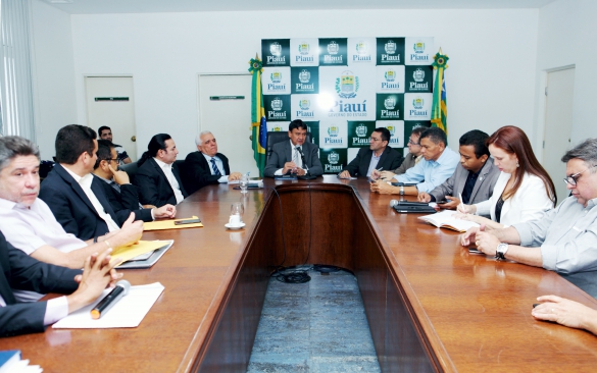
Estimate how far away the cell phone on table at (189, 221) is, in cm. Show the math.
Edge pixels: (174, 223), (200, 220)
Actual size ≈ 13.7 cm
Size in the image = √((200 − 174)² + (223 − 220)²) = 26 px
Focal length ≈ 450 px
Distance = focal length × actual size / size in the image = 450 × 13.7 / 26 = 237.1 cm
